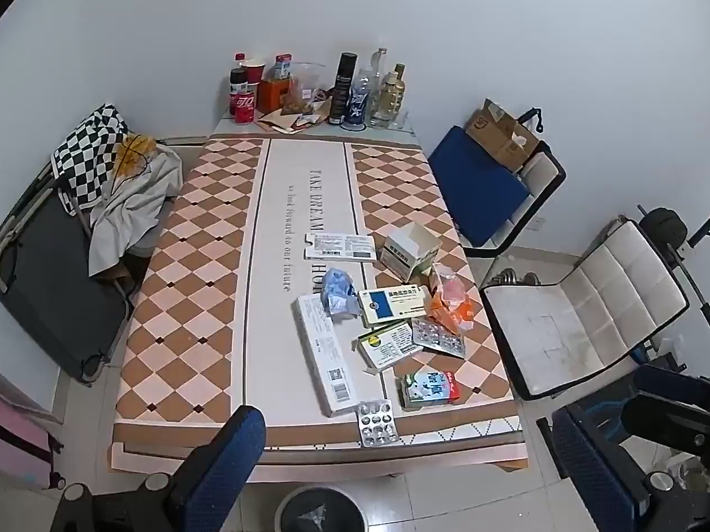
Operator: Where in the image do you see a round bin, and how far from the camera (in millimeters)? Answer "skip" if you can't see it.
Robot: column 322, row 524, 955 millimetres
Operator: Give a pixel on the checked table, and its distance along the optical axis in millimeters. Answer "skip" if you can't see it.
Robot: column 191, row 284, 569 millimetres
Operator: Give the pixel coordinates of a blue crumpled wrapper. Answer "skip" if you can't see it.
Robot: column 341, row 290
